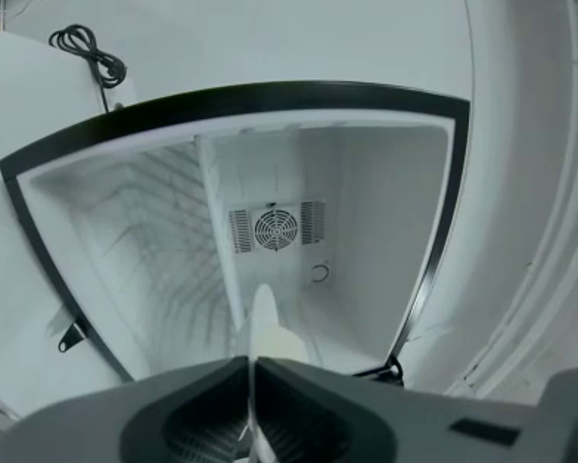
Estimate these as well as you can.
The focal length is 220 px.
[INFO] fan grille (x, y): 276,226
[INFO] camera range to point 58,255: 15.3cm
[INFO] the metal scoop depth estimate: Not found
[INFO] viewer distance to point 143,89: 50.7cm
